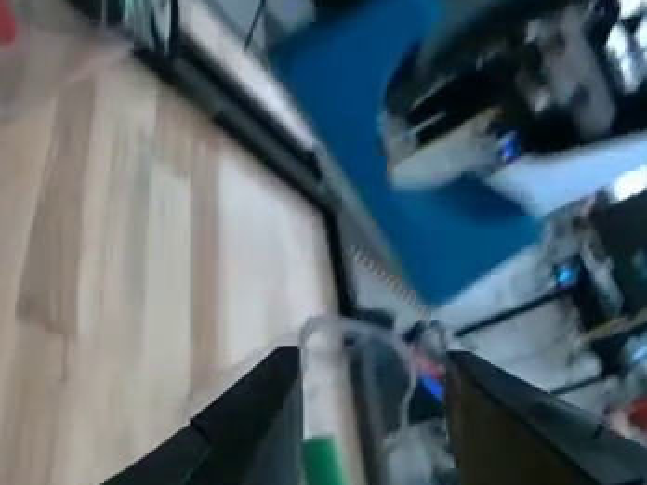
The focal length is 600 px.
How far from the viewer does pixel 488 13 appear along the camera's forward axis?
0.465ft

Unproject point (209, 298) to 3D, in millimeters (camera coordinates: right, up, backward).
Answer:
(-90, -45, -474)

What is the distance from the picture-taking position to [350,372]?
2.048 feet

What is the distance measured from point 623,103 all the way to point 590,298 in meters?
3.253

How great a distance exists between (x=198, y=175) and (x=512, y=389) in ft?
1.590

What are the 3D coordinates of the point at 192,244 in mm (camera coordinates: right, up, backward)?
(-106, -2, -488)

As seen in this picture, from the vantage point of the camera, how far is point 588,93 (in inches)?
7.33

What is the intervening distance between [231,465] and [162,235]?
0.413m

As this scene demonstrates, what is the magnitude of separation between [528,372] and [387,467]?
3354mm

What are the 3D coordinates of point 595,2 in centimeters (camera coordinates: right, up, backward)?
(7.2, 6.3, -15.9)

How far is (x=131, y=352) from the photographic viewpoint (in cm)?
37.9

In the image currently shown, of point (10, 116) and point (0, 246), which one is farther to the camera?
point (10, 116)

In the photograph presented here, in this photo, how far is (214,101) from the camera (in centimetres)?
59.8

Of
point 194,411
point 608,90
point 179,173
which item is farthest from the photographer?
point 179,173

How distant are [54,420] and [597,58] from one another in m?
0.300

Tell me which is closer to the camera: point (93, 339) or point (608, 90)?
point (608, 90)

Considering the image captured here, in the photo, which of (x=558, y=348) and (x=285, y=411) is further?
(x=558, y=348)

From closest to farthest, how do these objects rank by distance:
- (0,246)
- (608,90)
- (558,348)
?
1. (608,90)
2. (0,246)
3. (558,348)

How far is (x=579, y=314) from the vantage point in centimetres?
321.3

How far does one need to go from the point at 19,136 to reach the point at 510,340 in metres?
3.676

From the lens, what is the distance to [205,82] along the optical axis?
0.596 metres

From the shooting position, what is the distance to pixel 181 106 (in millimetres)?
569

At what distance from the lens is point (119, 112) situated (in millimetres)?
484
